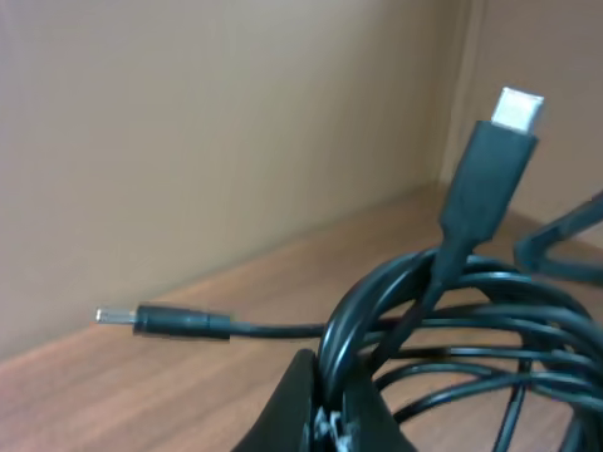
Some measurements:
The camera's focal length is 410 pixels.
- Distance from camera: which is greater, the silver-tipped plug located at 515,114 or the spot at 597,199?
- The spot at 597,199.
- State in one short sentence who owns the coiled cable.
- I can't tell from the photo who owns the cable.
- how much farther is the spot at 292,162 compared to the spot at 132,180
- 142 mm.
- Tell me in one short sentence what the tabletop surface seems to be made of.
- It seems to be made of wood or a wood-look laminate.
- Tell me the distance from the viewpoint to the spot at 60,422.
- 468 mm.
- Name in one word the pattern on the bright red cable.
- Black
